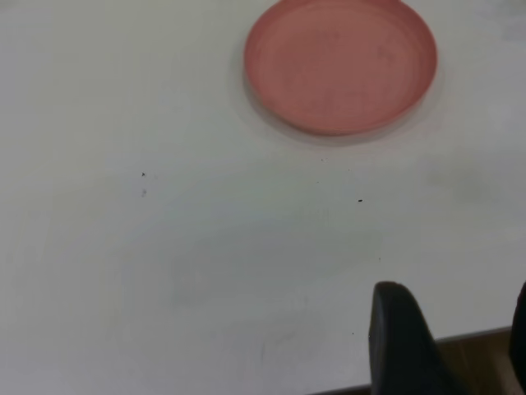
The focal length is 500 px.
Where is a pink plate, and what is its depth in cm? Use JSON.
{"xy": [337, 66], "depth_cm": 54.8}
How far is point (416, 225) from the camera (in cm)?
46.2
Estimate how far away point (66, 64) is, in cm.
56.9
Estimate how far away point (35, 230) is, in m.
0.48
